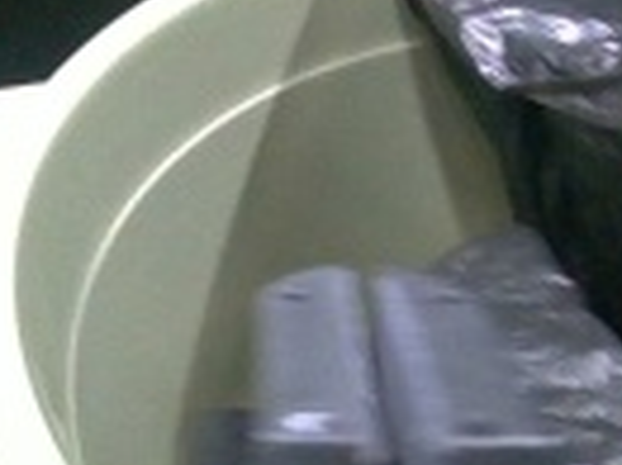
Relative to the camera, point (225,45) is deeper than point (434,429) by 149 millimeters.
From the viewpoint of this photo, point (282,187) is 244 millimeters away.
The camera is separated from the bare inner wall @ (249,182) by 238 millimeters.
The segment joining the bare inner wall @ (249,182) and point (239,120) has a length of 15 millimeters.
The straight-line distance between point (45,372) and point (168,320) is 63 millimeters.
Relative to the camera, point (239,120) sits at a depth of 233 millimeters.
